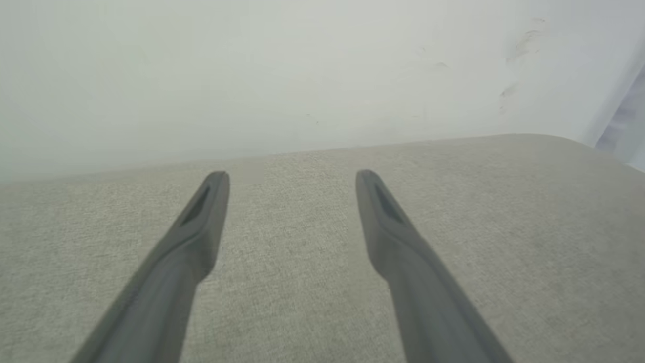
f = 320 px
### Tell me which of the point at (456,142) and the wall near (213,30) sits nearer to the lens.
wall near (213,30)

### whats closer to the camera the point at (12,218) or the point at (245,341)
point at (245,341)

### Checking: how far is the point at (534,74) from my camera right now? Measure in meters.
0.69

